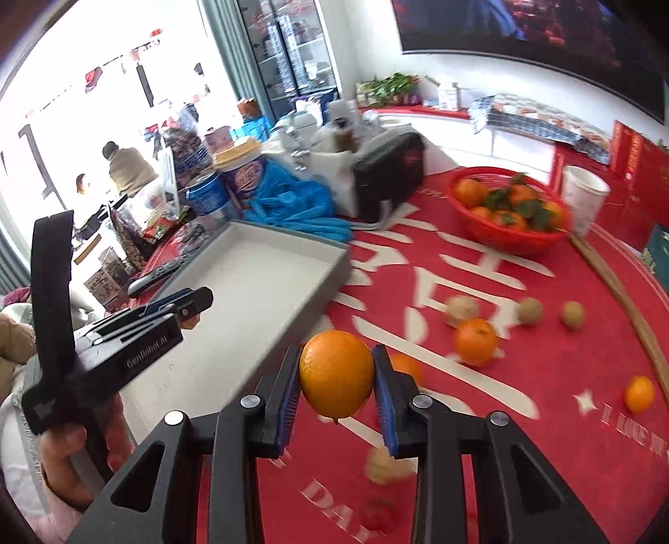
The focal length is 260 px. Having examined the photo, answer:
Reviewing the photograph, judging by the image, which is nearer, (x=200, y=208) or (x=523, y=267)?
(x=523, y=267)

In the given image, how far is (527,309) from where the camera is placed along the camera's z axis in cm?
17.7

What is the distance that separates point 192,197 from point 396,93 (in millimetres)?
1748

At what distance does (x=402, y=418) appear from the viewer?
2.74 inches

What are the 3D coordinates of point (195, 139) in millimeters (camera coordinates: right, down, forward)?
(-260, -272, 368)

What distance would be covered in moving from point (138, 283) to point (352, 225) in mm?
343

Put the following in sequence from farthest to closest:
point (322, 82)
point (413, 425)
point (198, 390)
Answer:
point (322, 82) > point (198, 390) > point (413, 425)

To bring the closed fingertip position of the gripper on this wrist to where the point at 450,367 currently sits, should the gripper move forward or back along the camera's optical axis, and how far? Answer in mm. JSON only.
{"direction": "forward", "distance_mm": 54}

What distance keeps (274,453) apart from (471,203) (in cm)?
29.3

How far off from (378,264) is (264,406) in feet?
0.735

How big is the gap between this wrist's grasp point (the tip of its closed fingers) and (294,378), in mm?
43

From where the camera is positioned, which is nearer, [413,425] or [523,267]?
[413,425]

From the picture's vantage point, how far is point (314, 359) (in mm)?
96

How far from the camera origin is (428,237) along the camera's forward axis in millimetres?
291

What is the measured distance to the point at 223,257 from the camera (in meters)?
0.331

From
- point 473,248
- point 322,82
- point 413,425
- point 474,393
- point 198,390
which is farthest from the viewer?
point 322,82

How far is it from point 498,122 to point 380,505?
156.6cm

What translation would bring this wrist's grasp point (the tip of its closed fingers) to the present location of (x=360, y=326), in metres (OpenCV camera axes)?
(0.020, -0.001, 0.099)

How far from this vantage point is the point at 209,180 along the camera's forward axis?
29.9 centimetres

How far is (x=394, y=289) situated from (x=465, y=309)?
7.8cm

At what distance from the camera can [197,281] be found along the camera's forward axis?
30.8 centimetres

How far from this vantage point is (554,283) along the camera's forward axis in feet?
0.678

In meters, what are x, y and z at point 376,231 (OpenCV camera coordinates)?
(0.050, -0.070, 0.318)

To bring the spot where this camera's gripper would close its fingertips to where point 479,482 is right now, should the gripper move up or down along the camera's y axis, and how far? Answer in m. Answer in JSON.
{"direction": "down", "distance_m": 0.020}

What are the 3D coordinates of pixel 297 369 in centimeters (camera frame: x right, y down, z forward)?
(-1.5, 3.3, 9.8)

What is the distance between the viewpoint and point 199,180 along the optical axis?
303 millimetres
